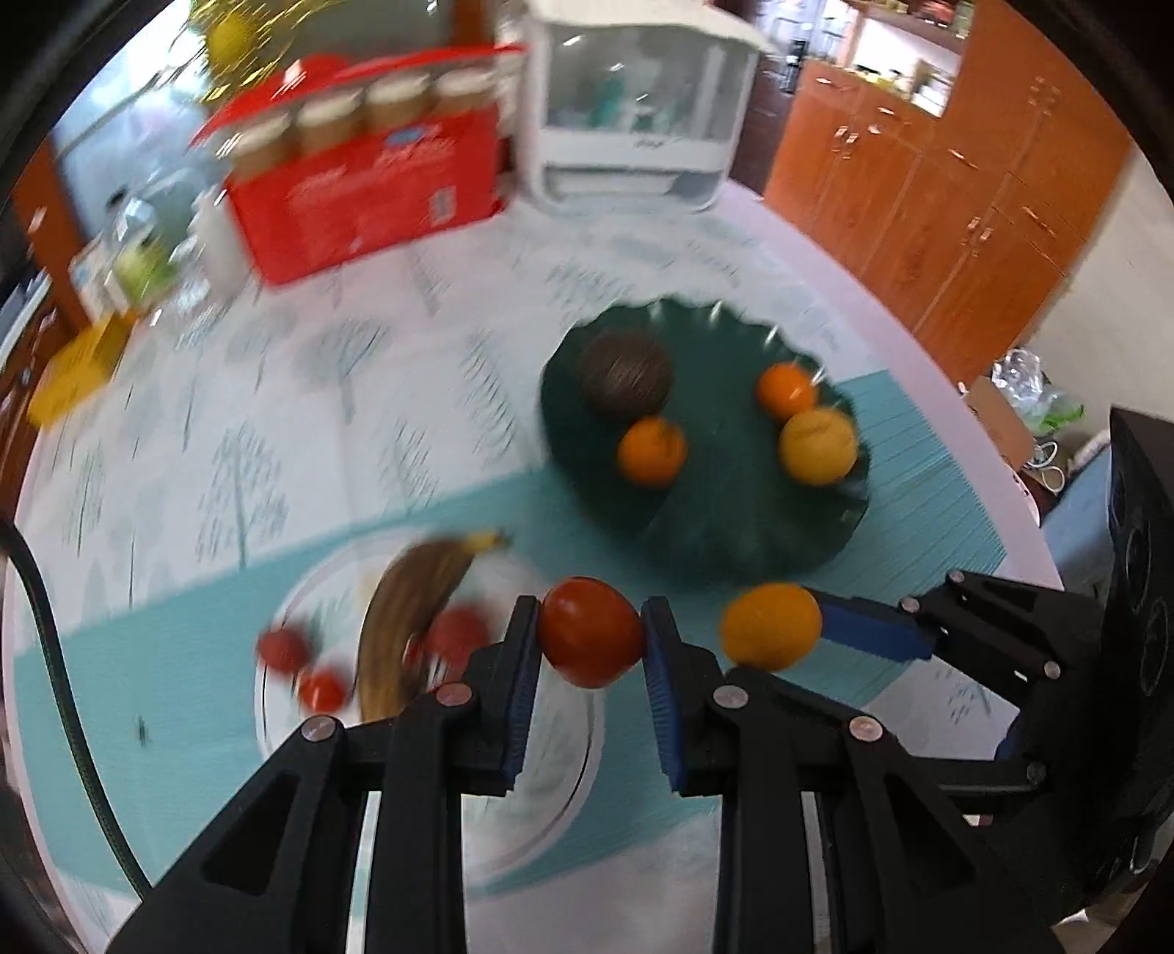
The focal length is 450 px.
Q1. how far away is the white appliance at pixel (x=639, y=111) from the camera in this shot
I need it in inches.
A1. Roughly 14.2 in.

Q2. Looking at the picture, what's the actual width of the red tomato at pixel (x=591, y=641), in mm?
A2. Approximately 26 mm.

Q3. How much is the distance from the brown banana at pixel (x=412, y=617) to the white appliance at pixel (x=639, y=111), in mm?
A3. roughly 529 mm

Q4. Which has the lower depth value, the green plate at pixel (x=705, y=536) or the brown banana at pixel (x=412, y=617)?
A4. I'd say the brown banana.

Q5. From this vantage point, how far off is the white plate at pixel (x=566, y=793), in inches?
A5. Roughly 7.7 in.

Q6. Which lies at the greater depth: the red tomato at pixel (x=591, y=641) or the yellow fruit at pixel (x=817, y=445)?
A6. the yellow fruit

